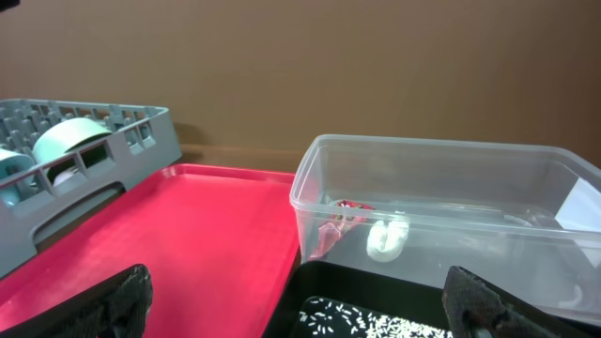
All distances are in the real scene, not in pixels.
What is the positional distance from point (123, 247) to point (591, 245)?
479mm

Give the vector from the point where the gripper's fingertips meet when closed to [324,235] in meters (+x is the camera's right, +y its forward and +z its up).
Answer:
(0.026, 0.200, -0.030)

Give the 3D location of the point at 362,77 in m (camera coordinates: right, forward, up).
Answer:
(0.117, 0.553, 0.165)

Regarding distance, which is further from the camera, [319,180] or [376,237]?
[319,180]

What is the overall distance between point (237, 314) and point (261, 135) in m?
0.418

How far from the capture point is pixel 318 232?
11.54 inches

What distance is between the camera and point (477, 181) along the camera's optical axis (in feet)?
1.355

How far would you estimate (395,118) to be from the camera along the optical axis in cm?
57.3

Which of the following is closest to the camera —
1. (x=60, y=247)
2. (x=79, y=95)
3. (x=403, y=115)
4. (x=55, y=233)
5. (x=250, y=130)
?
(x=60, y=247)

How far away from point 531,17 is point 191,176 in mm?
604

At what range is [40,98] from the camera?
2.470ft

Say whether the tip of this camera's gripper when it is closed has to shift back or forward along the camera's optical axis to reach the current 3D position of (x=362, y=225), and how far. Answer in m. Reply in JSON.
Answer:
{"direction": "forward", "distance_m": 0.180}

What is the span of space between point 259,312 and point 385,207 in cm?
23.9

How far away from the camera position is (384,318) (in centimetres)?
28.5

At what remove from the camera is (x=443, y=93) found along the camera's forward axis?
0.534m

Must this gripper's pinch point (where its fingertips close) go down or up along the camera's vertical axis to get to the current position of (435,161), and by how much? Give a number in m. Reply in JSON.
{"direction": "up", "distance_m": 0.043}

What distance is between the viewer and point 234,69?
602 mm

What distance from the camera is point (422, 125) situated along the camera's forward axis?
0.567 metres

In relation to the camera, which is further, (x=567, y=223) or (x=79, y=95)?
(x=79, y=95)

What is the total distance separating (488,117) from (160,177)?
1.936 feet

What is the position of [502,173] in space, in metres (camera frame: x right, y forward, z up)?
(0.271, 0.398, -0.007)

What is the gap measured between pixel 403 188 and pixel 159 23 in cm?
55.2

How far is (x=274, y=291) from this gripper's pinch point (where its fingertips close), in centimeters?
24.6

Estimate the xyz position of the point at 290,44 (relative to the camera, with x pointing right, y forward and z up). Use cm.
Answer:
(-1.3, 55.7, 22.6)

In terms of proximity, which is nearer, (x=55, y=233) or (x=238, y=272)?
(x=238, y=272)

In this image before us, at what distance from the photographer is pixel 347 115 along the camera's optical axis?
1.940 ft

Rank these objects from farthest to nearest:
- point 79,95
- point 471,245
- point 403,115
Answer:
1. point 79,95
2. point 403,115
3. point 471,245
